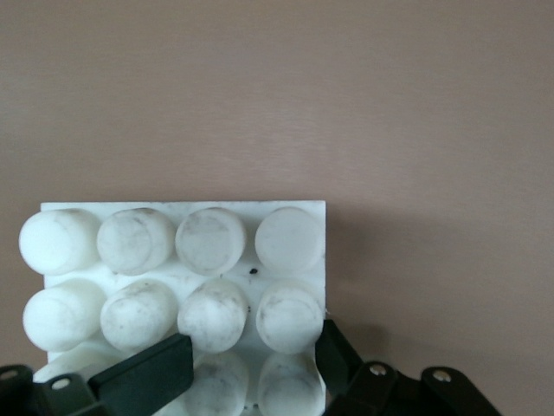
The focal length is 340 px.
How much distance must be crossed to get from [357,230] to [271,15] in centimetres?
10.5

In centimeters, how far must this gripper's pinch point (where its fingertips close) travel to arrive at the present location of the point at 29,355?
11.3

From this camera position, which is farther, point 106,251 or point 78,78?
point 78,78

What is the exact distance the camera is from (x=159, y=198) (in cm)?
15.8

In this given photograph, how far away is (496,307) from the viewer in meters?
0.15

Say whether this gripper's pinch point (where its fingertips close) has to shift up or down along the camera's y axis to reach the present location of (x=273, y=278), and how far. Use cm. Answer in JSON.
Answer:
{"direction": "up", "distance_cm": 3.0}

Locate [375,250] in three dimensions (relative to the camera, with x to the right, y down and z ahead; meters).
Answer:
(0.044, 0.019, 0.153)

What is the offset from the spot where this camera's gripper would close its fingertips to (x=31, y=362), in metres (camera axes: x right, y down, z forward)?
(-0.112, 0.016, 0.001)

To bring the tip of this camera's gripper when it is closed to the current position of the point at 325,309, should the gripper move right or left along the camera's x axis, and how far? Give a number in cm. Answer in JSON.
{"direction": "right", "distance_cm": 3.1}

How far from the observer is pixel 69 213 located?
0.14m

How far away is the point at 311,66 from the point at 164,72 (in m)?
0.07

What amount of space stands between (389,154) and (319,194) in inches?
1.41

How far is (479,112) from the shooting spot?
0.15 metres

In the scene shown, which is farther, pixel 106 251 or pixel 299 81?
pixel 299 81

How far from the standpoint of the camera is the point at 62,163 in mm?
160

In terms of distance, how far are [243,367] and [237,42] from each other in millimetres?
145

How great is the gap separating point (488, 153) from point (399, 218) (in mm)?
49

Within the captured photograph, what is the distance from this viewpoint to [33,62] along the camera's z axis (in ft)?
0.52

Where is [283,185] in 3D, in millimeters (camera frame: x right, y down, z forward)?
(2, -11, 154)

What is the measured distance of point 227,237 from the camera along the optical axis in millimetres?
131

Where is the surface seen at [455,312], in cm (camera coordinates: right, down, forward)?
(8.1, 4.7, 15.2)

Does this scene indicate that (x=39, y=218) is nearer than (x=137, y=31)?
Yes

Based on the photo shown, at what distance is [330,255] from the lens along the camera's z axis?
0.507 feet

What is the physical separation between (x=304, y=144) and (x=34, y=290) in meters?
0.15

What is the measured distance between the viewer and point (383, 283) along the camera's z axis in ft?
0.50
